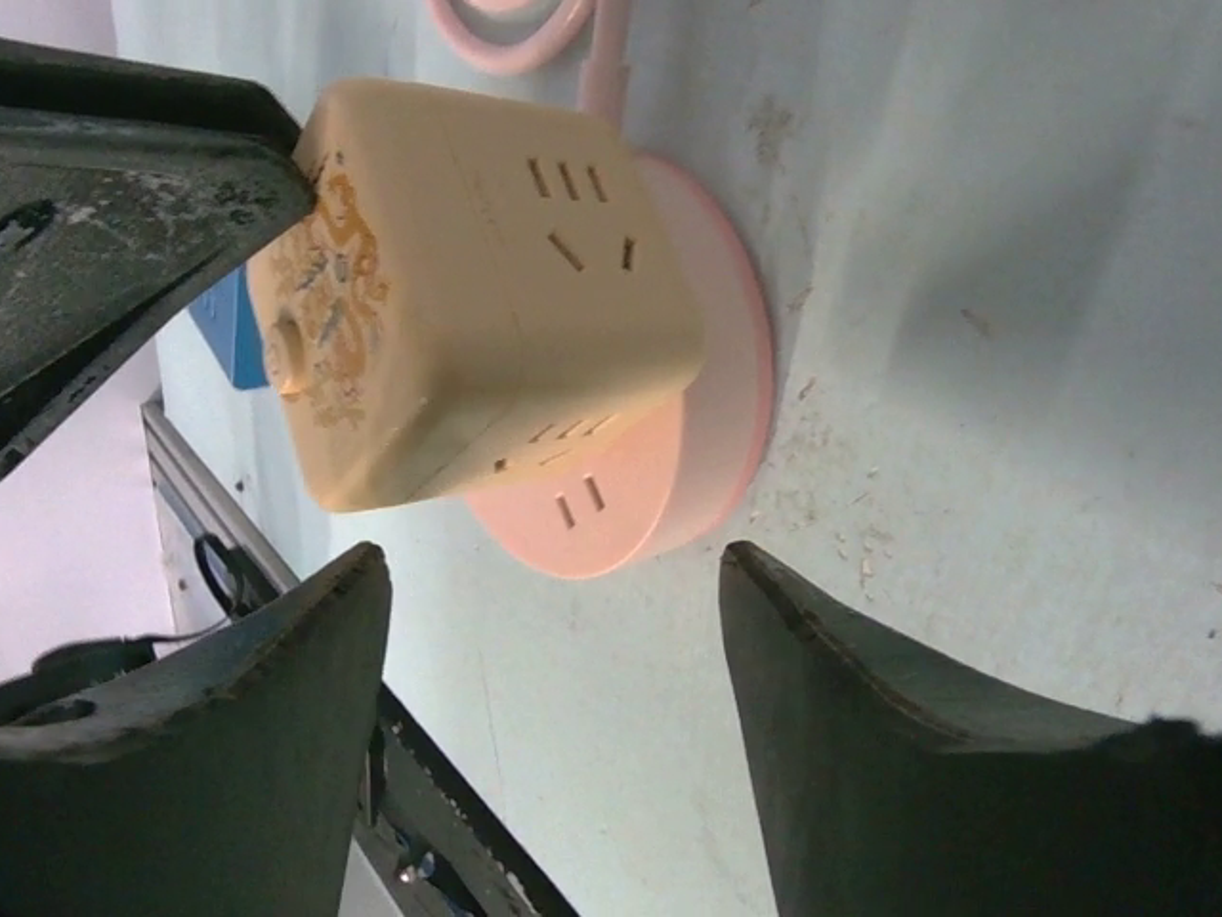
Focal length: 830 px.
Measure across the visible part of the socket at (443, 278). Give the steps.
True size ≈ 7.4 cm
Edge pixels: (258, 321), (662, 229)
Size in the image = sqrt((662 - 258)^2 + (321 - 229)^2) = 414 px
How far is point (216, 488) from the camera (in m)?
0.550
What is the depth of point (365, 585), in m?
0.132
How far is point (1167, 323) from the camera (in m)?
0.118
